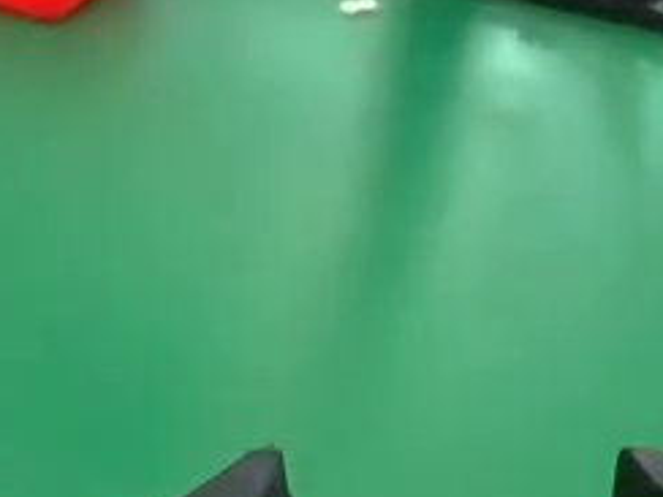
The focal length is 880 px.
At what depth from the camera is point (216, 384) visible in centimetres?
29.8

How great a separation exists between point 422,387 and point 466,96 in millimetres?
261

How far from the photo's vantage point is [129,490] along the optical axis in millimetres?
252

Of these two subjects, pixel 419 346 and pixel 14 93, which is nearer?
pixel 419 346

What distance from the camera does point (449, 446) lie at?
0.292 m

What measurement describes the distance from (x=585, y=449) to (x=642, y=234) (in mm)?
164

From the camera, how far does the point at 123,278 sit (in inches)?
13.36

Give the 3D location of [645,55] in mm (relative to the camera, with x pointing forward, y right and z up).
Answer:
(631, 223, 136)

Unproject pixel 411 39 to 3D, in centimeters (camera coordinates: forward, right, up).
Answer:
(58.9, 5.3, 13.5)

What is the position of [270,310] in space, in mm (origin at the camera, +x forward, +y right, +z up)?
(338, -23, -24)

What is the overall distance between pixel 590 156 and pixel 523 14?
8.15 inches

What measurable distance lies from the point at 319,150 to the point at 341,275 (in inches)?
4.17

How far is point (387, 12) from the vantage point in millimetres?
623

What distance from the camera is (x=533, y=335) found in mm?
352

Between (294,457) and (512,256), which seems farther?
(512,256)

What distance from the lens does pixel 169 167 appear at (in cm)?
41.6

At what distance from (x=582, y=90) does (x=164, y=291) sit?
339mm

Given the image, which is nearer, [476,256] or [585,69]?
[476,256]

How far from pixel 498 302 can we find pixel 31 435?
195 millimetres

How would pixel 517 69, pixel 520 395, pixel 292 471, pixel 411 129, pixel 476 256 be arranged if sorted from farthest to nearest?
pixel 517 69 > pixel 411 129 > pixel 476 256 > pixel 520 395 > pixel 292 471

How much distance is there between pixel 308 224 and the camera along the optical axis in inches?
15.49

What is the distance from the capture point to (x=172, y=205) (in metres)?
0.390

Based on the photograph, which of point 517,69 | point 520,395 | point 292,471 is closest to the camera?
point 292,471
